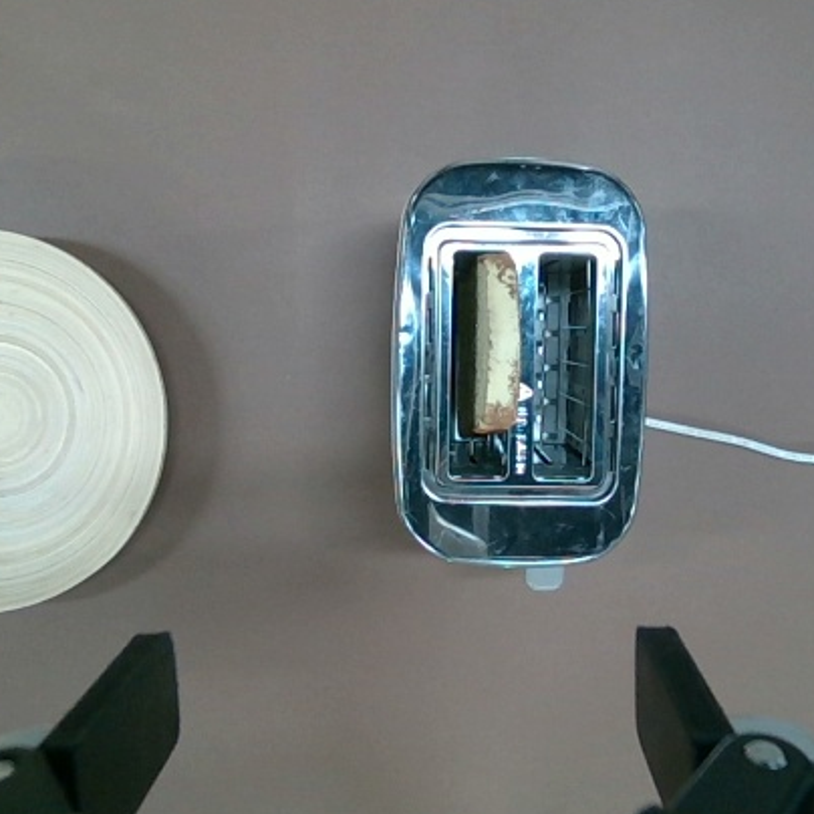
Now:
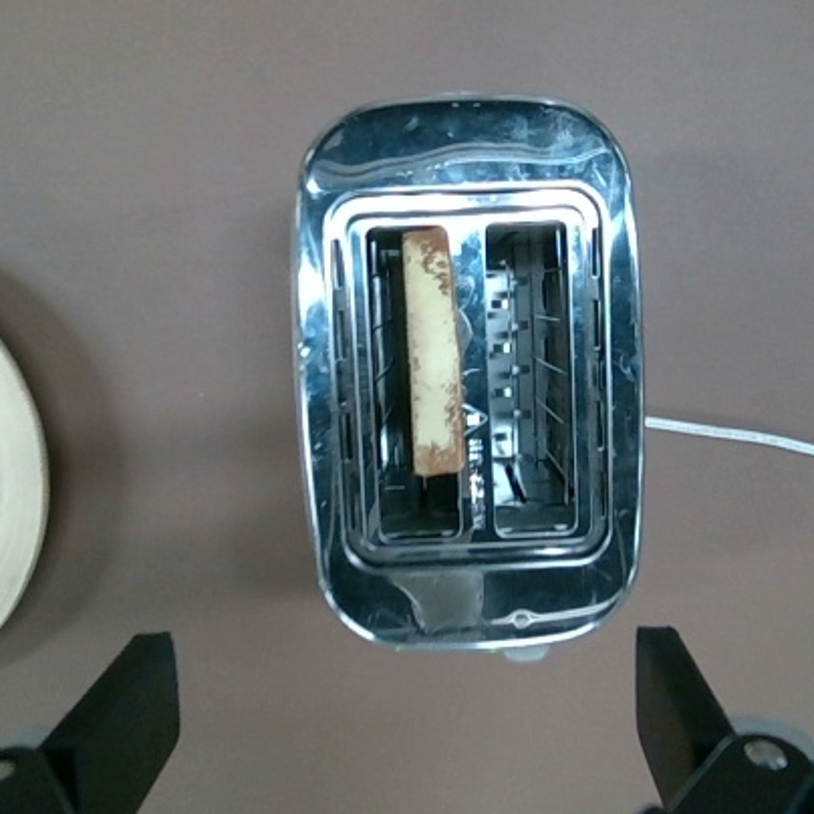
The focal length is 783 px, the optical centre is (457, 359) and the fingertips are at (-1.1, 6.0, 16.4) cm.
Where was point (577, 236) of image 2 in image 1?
[604, 265]
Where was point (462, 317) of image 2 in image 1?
[521, 316]
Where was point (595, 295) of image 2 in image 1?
[614, 308]
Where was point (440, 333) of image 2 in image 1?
[508, 324]
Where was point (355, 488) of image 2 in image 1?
[431, 439]
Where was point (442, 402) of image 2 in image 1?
[506, 372]
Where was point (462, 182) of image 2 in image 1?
[524, 221]
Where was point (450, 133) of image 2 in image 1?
[518, 186]
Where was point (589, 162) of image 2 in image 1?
[616, 212]
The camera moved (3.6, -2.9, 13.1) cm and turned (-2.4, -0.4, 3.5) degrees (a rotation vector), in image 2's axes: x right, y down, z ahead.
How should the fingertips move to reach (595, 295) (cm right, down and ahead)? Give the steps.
Match in image 1: (614, 308)
Lens distortion: small
Without the rotation = (614, 308) rotated by (2.4, 0.4, -3.5) degrees = (616, 265)
Shift in y = 265 − 295 = -30 px
Pixels from centre = 265 − 359 = -94 px
Depth = (focal length × move down − pixels from centre × move ahead) / shift = (783 × (-2.9) − (-94) × 13.1) / (-30) = (-2270.7 − (-1231.4)) / (-30) = -1039.3 / (-30) = 34.6 cm
Right of the camera = (x − centre x) × depth / focal length = (595 − 457) × 34.6 / 783 = 6.1 cm
Down from the camera = (y − centre y) × depth / focal length = (295 − 359) × 34.6 / 783 = -2.8 cm
Offset = (right, down, depth) − fingertips = (6.1, -2.8, 34.6) − (-1.1, 6.0, 16.4) = (7.2, -8.8, 18.2) cm
Between the fingers? no
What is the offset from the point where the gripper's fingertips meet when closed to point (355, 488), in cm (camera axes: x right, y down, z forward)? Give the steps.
Match in image 1: (431, 439)
Lens distortion: small
Without the rotation = (431, 439) rotated by (2.4, 0.4, -3.5) degrees = (440, 407)
Shift in x = 440 − 355 = 85 px
Pixels from centre = 440 − 457 = -17 px
Depth = (focal length × move right − pixels from centre × move ahead) / shift = (783 × 3.6 − (-17) × 13.1) / 85 = (2818.8 − (-222.7)) / 85 = 3041.5 / 85 = 35.8 cm
Right of the camera = (x − centre x) × depth / focal length = (355 − 457) × 35.8 / 783 = -4.7 cm
Down from the camera = (y − centre y) × depth / focal length = (488 − 359) × 35.8 / 783 = 5.9 cm
Offset = (right, down, depth) − fingertips = (-4.7, 5.9, 35.8) − (-1.1, 6.0, 16.4) = (-3.6, -0.1, 19.4) cm
Between the fingers? no
